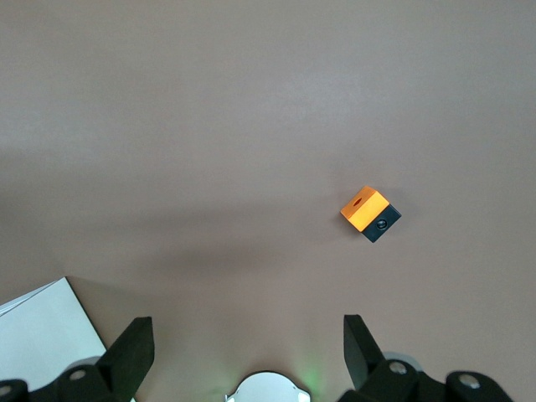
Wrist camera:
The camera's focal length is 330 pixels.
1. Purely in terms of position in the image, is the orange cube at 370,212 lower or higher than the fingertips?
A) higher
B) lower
A
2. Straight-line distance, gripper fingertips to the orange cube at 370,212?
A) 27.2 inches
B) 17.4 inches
B
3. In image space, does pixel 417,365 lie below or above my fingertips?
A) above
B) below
B
